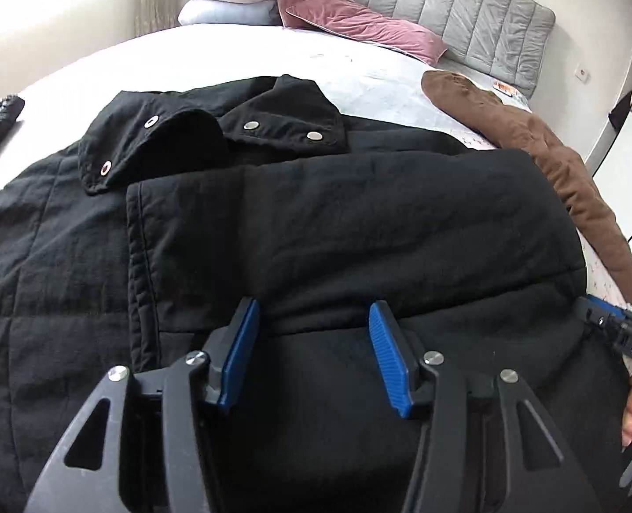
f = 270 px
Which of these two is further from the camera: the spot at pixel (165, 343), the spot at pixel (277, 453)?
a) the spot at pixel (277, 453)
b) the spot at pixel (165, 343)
b

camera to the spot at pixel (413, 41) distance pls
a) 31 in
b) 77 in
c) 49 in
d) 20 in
a

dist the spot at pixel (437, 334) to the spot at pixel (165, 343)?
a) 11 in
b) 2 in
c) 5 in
c

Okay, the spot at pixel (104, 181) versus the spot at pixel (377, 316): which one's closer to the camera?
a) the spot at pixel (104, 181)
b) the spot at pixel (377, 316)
b

